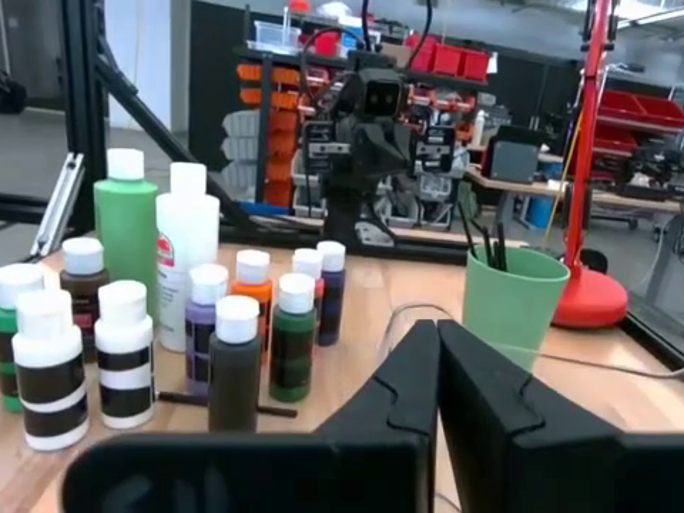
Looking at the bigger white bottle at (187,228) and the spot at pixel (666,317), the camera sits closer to the bigger white bottle at (187,228).
